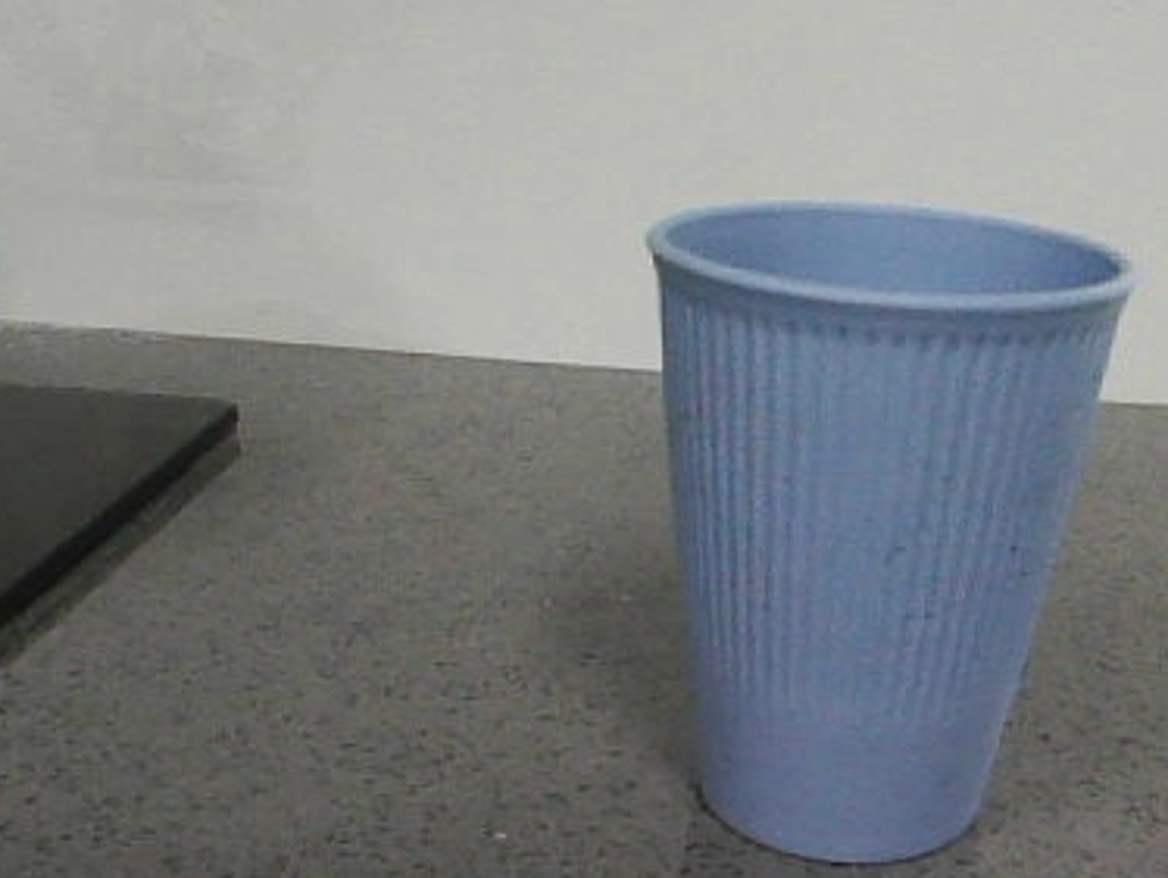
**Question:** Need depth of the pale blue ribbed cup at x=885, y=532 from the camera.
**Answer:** 24.2 cm from the camera.

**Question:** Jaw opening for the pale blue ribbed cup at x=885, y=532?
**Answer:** I'd say 6.6 cm.

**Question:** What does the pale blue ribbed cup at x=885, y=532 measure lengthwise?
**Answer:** Roughly 12.4 cm.

